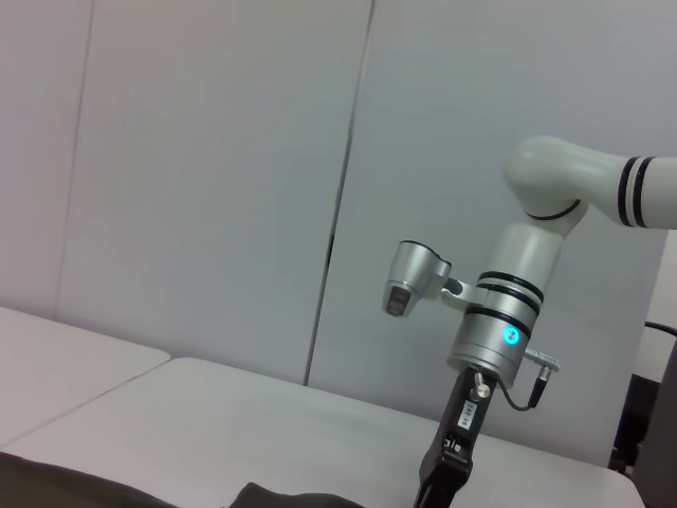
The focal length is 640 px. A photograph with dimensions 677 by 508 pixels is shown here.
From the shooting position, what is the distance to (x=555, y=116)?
751 mm

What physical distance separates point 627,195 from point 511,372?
16.6cm

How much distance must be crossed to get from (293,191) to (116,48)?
0.988 feet

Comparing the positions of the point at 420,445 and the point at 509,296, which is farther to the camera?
the point at 420,445

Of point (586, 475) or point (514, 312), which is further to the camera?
point (586, 475)

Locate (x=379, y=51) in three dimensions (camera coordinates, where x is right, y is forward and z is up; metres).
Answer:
(0.058, 0.783, 0.250)

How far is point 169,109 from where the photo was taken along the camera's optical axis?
2.789ft

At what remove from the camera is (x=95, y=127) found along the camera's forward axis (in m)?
0.88

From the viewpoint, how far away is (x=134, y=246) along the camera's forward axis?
0.89 meters

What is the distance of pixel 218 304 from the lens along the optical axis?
87.2 centimetres

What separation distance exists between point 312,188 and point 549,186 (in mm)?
348

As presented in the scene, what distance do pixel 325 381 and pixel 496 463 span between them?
0.789ft

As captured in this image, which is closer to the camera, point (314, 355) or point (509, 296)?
point (509, 296)

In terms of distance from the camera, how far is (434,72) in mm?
773

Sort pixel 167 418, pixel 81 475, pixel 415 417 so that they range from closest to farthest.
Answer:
pixel 81 475 < pixel 167 418 < pixel 415 417

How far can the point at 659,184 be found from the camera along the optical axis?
491mm

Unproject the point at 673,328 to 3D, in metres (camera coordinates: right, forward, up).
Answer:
(1.032, 1.966, -0.213)

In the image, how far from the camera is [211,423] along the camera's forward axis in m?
0.69

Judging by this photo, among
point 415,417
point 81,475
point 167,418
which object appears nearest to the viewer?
point 81,475

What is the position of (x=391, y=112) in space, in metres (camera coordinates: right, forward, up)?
(0.074, 0.789, 0.178)

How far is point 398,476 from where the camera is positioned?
643 millimetres

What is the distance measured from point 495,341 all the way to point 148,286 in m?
0.53

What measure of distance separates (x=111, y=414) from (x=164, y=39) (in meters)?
0.47
